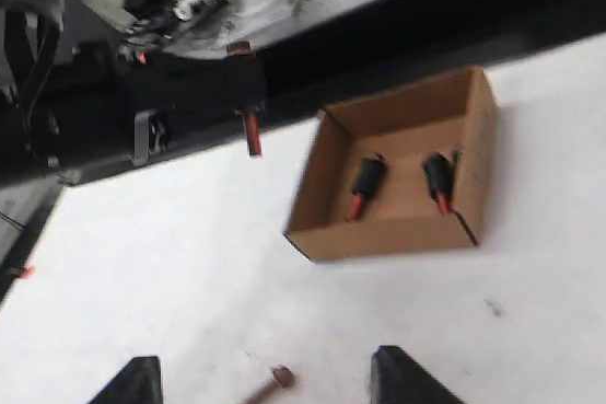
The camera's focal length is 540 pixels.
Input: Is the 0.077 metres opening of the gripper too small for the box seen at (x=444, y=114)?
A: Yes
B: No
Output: A: Yes
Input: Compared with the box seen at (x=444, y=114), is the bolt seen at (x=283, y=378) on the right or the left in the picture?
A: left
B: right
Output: A: left
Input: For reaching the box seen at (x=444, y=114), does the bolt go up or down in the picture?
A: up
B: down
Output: A: up
